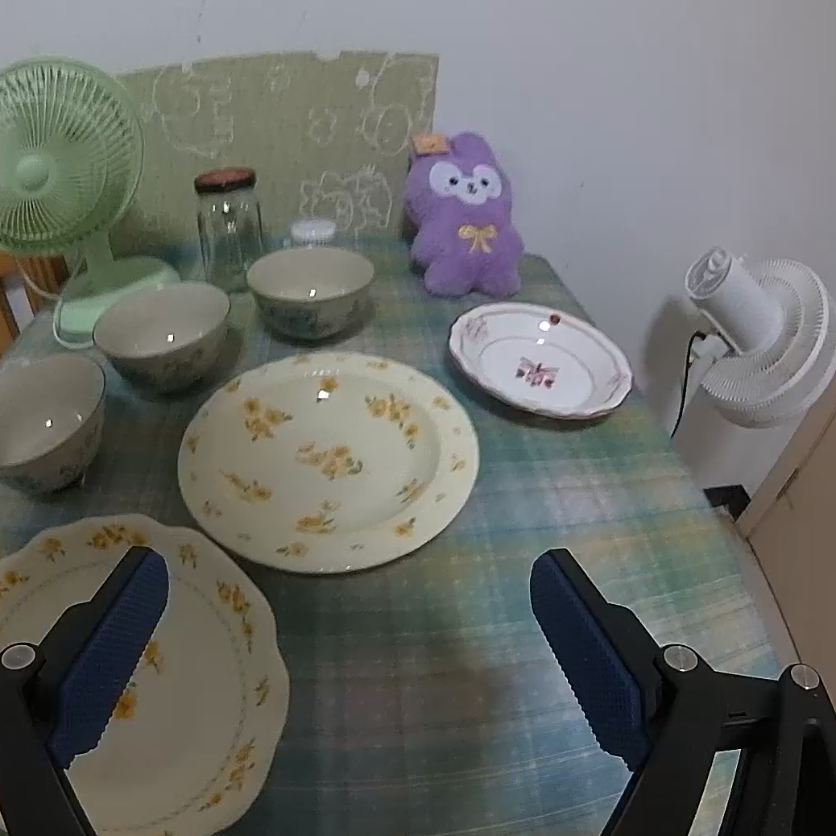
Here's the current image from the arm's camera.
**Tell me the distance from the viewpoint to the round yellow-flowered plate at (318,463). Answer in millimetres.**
That's 358mm.

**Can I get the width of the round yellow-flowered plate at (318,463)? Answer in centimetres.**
About 20.2cm, judging by the image.

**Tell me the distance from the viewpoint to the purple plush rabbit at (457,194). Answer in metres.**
The depth is 0.524m.

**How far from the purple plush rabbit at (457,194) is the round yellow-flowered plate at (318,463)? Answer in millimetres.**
Looks like 366mm.

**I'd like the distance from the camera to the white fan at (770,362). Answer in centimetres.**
Its depth is about 51.6cm.

